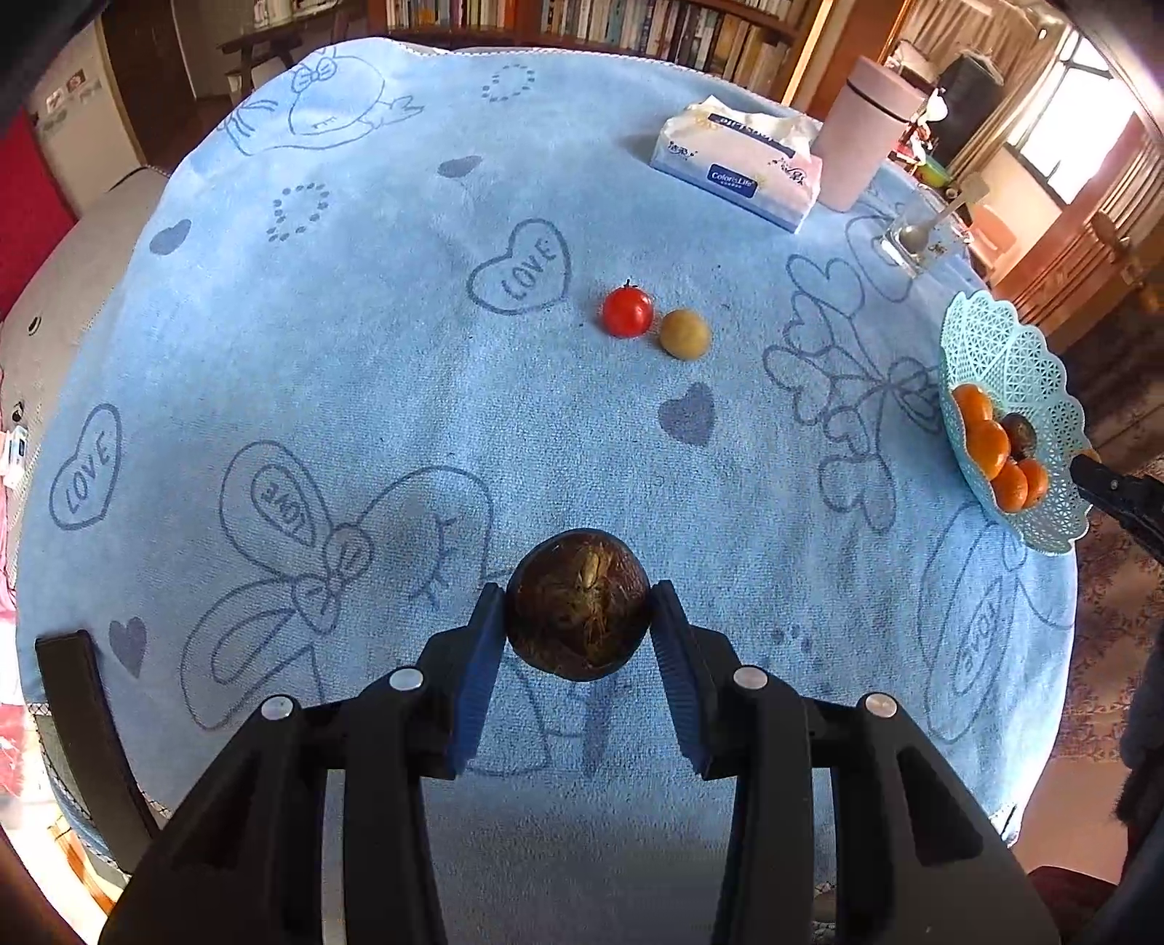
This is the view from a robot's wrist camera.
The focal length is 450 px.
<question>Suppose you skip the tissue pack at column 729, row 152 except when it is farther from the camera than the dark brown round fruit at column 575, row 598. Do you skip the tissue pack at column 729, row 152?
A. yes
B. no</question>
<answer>B. no</answer>
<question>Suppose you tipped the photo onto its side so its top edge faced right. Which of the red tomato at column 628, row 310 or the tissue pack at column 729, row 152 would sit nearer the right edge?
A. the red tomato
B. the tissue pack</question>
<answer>B. the tissue pack</answer>
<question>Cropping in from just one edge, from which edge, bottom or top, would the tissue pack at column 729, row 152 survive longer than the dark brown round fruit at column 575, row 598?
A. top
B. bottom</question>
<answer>B. bottom</answer>
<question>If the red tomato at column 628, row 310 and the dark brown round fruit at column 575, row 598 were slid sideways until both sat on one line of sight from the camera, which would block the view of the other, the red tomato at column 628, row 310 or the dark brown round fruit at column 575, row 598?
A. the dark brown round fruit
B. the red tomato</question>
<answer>A. the dark brown round fruit</answer>
